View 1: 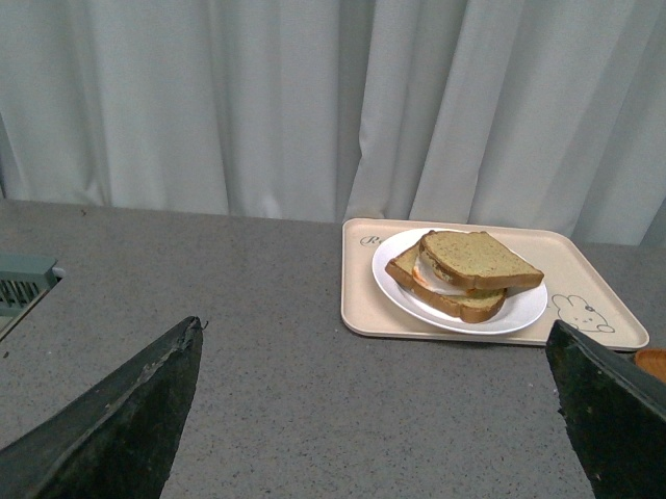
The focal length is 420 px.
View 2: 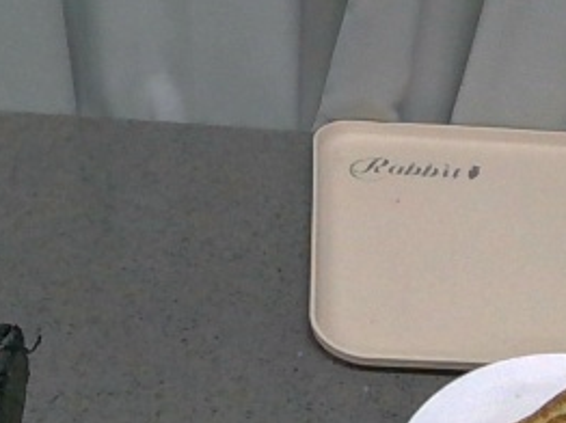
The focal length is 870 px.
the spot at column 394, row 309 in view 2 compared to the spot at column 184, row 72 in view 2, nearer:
The spot at column 394, row 309 in view 2.
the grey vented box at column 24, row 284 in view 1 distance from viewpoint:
554 mm.
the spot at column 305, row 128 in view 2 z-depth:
704 mm.
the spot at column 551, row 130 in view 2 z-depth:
692 mm.
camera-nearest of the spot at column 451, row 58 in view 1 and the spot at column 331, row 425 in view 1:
The spot at column 331, row 425 in view 1.
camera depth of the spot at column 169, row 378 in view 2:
469 mm.
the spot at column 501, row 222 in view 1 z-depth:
698 mm.
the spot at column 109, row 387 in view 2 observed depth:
461 mm.
